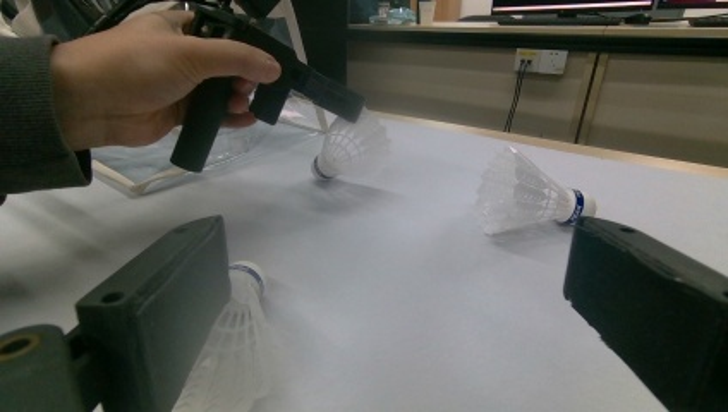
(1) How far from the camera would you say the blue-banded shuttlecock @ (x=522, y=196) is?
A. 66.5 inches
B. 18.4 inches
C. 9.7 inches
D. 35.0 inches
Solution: C.
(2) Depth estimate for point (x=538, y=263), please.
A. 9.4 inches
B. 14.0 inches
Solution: A.
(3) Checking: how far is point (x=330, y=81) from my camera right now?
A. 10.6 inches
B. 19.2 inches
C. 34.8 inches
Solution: A.
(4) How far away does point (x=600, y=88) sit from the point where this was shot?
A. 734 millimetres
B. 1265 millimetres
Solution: B.
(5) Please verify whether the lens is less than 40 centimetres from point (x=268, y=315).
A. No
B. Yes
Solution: B.
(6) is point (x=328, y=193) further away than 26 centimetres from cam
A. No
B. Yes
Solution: B.
